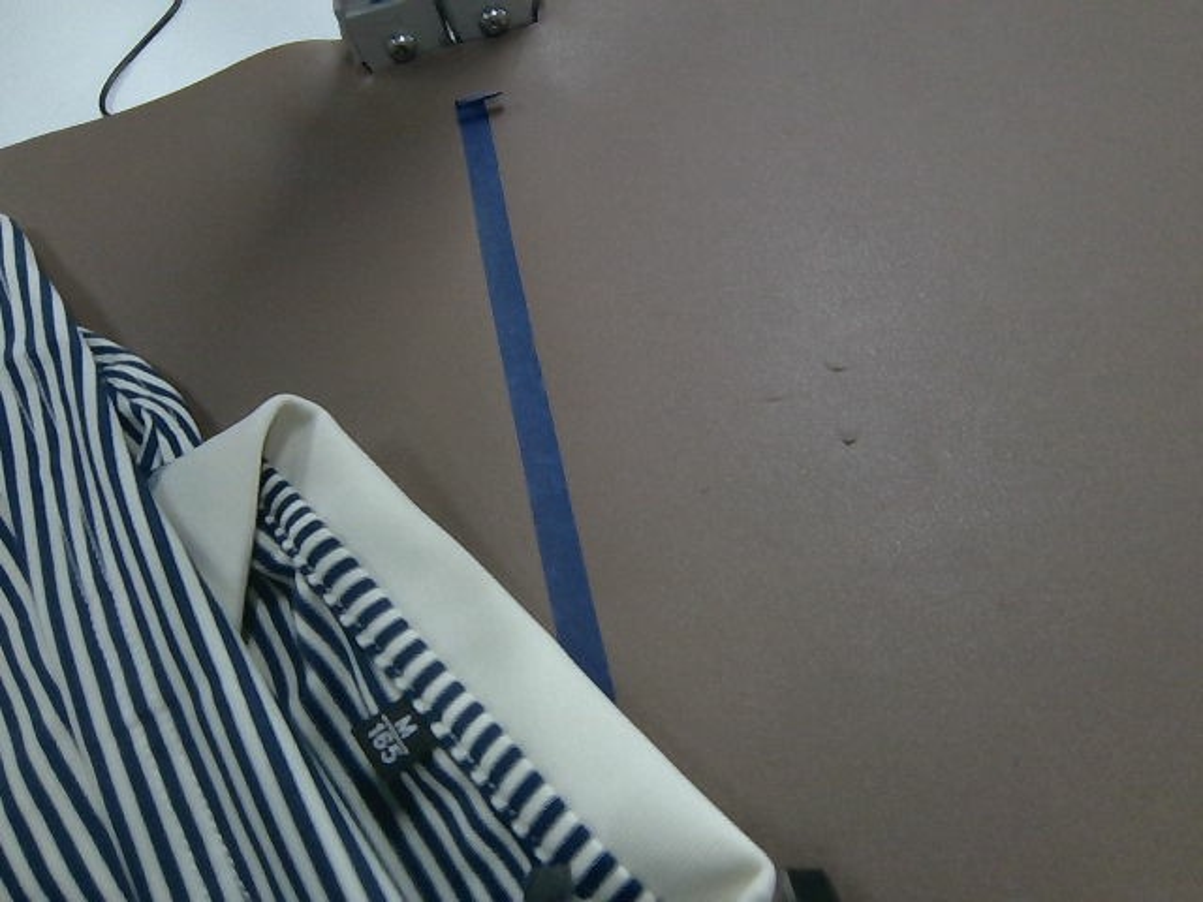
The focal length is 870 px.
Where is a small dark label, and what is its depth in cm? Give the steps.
Position in the image: (395, 737)
Edge pixels: (369, 757), (423, 723)
Apparent size = √((423 − 369)² + (757 − 723)²) = 64 px
Actual size ≈ 1.3 cm
Depth = focal length × actual size / apparent size = 870 × 1.3 / 64 = 17.7 cm
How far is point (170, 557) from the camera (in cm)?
20.7
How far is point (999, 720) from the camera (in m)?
0.174
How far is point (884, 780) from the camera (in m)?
0.172
